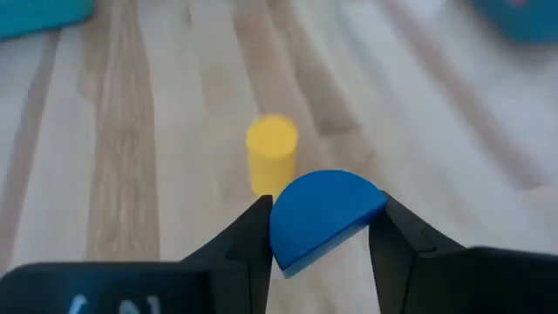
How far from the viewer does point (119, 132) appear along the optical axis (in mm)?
232

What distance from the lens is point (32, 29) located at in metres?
0.286

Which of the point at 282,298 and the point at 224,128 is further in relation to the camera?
the point at 224,128

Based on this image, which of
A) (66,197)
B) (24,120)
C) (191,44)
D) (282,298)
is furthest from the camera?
(191,44)

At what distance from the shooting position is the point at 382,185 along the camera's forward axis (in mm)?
214

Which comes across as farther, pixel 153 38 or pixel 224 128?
pixel 153 38

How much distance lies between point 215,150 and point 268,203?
0.457ft

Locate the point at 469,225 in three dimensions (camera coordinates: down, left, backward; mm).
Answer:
(47, -133, -200)

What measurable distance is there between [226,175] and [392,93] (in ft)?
0.562

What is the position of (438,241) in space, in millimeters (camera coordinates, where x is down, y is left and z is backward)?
(20, -37, -67)

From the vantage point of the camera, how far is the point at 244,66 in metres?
0.278

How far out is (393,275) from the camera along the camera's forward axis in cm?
6.6

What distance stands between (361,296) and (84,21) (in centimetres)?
38.0

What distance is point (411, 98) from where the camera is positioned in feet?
0.860

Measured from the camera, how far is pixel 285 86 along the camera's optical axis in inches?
10.42

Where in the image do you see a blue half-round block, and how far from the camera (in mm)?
(322, 215), 85 mm

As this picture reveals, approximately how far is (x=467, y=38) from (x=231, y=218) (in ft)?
1.052

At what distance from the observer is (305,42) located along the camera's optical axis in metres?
0.300
